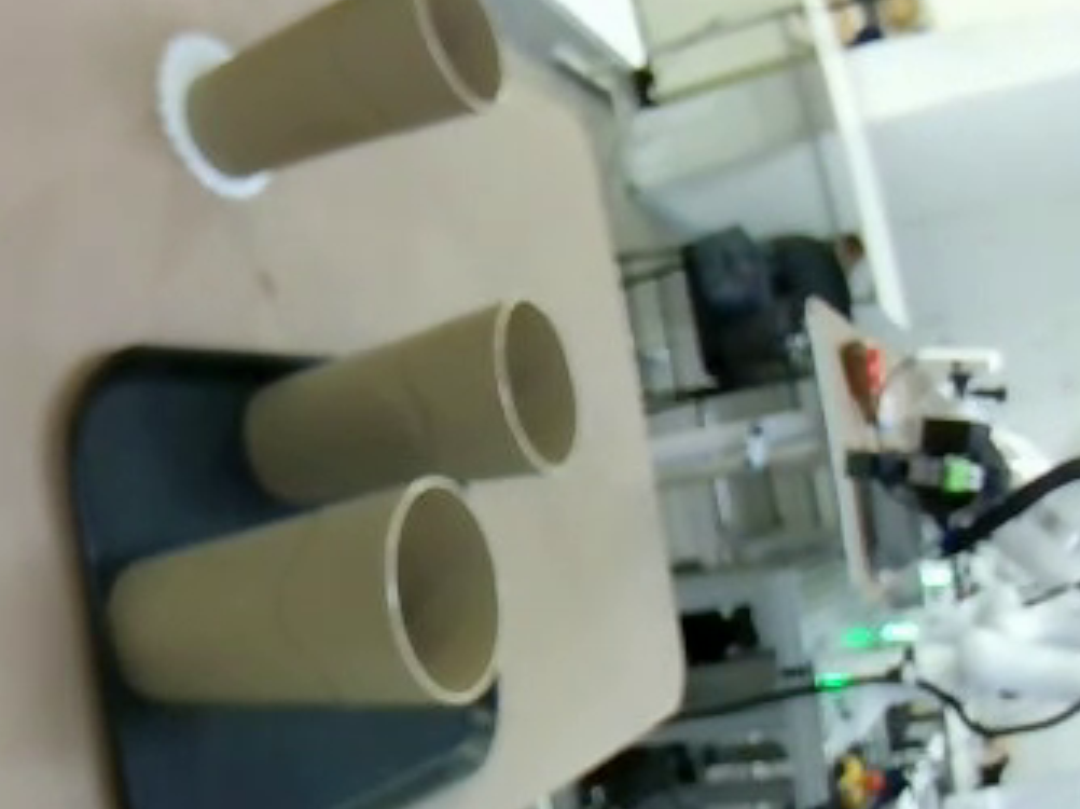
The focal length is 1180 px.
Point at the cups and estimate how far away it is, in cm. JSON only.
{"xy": [302, 609], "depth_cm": 43.6}
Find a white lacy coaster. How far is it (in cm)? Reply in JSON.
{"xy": [179, 72], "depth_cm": 61.0}
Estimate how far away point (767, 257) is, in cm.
368.6
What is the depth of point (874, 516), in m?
2.169
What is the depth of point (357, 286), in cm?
73.2
